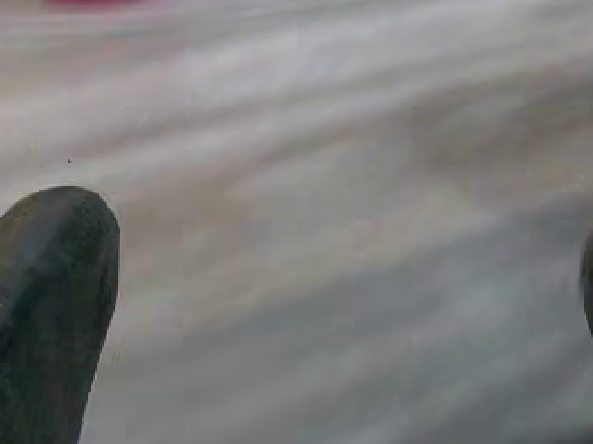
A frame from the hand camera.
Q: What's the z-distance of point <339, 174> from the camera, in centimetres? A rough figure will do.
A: Roughly 27 cm
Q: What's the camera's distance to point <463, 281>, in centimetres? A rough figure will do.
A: Roughly 21 cm
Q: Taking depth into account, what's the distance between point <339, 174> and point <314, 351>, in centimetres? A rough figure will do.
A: Roughly 9 cm
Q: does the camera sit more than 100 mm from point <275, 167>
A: Yes
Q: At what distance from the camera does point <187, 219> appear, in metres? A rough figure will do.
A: Roughly 0.24 m
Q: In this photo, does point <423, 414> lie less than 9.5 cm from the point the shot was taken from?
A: No
